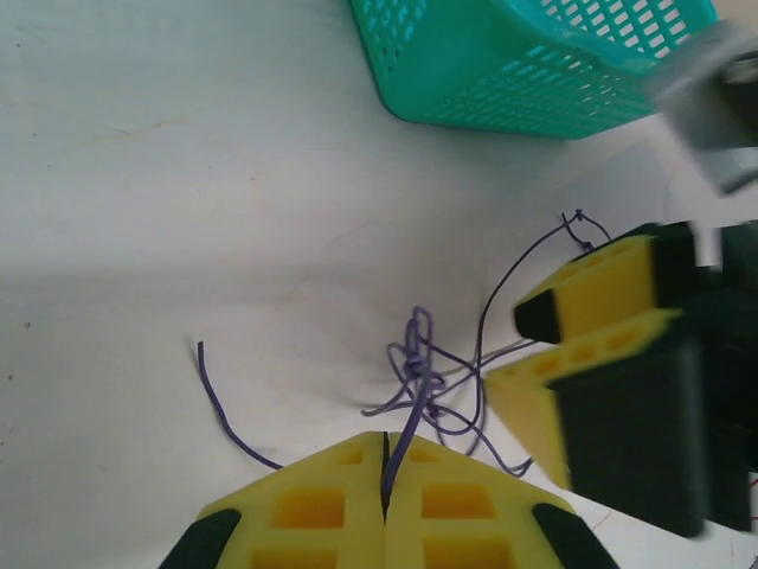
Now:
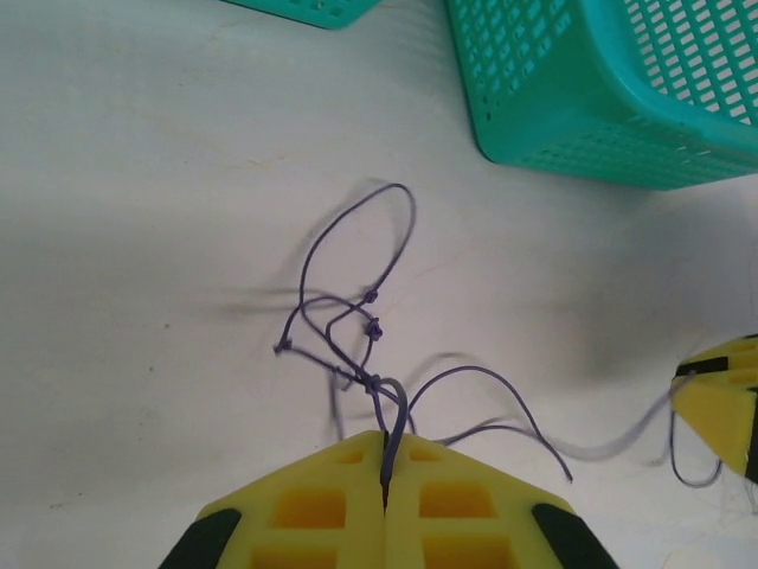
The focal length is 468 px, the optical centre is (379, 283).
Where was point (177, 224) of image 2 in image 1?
[30, 210]
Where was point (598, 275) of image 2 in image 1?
[522, 228]
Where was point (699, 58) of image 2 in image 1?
[595, 5]
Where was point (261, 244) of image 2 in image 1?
[142, 225]
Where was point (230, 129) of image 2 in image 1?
[90, 98]
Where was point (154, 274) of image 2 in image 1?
[5, 270]
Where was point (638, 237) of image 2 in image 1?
[557, 187]
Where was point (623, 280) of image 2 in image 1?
[547, 230]
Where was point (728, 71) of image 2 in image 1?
[623, 16]
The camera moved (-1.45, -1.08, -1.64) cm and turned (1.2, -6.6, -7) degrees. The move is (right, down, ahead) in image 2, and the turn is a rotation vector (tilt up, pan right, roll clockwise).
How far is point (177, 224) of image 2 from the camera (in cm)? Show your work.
Match in image 1: (30, 210)
Lens distortion: small
With the camera's turn undone = (30, 210) rotated by (-1.2, 6.6, 7) degrees = (118, 189)
Parallax in x = 118 - 177 = -59 px
Pixels from centre = 118 - 379 = -261 px
Depth = (focal length × move right - pixels from centre × move ahead) / parallax = (468 × (-1.45) - (-261) × (-1.64)) / (-59) = (-678.6 - 428.04) / (-59) = -1106.64 / (-59) = 18.8 cm
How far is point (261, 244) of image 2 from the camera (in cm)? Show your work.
Match in image 1: (142, 225)
Lens distortion: small
With the camera's turn undone = (142, 225) rotated by (-1.2, 6.6, 7) degrees = (214, 214)
Parallax in x = 214 - 261 = -47 px
Pixels from centre = 214 - 379 = -165 px
Depth = (focal length × move right - pixels from centre × move ahead) / parallax = (468 × (-1.45) - (-165) × (-1.64)) / (-47) = (-678.6 - 270.6) / (-47) = -949.2 / (-47) = 20.2 cm
